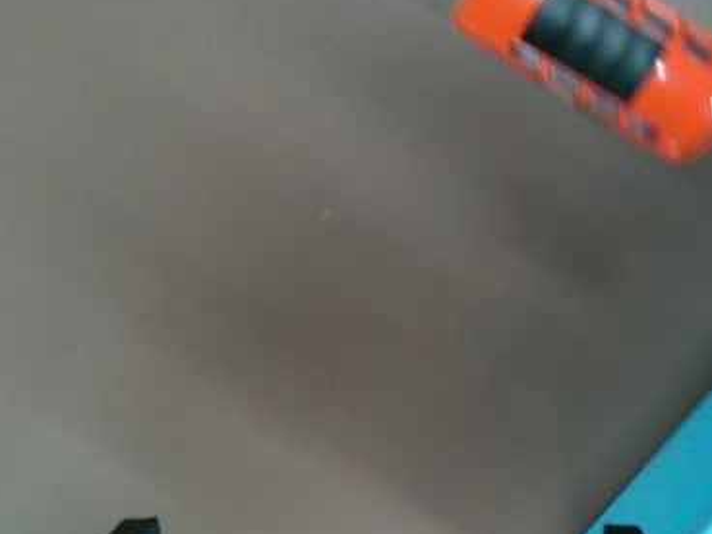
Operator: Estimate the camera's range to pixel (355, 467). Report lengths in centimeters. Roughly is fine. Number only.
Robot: 44
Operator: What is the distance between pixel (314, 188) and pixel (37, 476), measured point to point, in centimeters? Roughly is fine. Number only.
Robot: 29
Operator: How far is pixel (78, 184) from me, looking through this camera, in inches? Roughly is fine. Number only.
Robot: 17
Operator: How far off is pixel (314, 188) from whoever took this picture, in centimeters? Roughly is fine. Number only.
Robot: 39
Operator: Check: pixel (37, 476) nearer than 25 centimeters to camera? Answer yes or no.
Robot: No
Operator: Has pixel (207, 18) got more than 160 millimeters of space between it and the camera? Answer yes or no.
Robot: Yes
